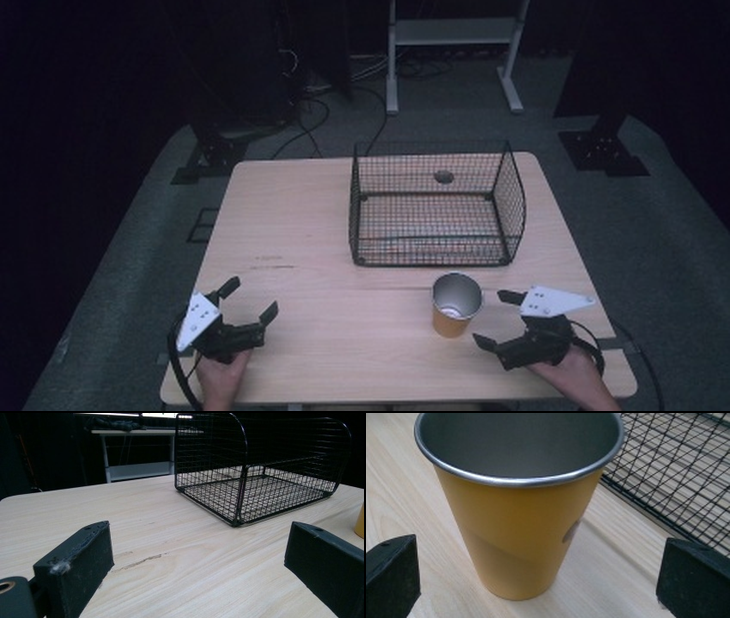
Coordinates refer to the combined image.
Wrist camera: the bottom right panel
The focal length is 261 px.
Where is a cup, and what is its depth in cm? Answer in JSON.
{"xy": [518, 490], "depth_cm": 8.8}
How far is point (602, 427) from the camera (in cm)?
11.9
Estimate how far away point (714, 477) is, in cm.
25.1
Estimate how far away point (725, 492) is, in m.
0.239
